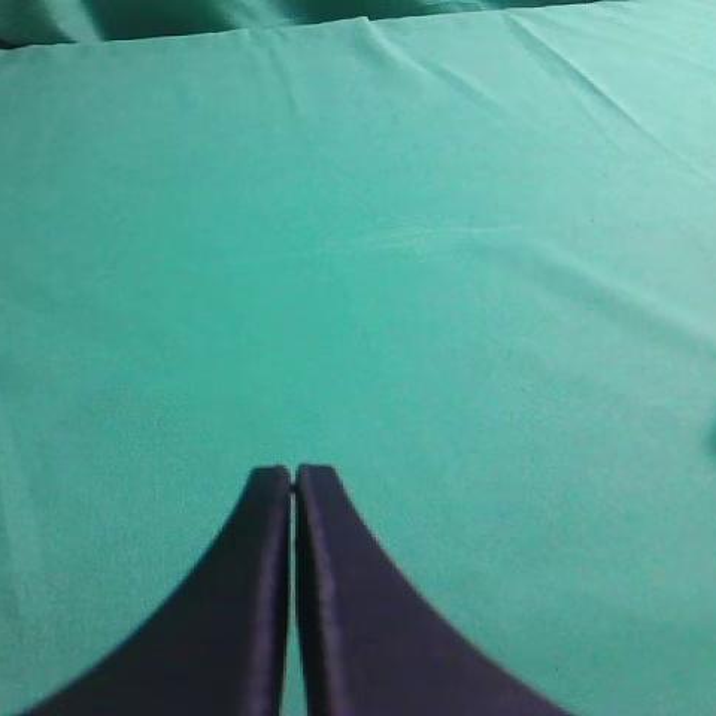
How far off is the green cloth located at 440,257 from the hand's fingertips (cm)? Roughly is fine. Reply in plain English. Something like 28 centimeters.
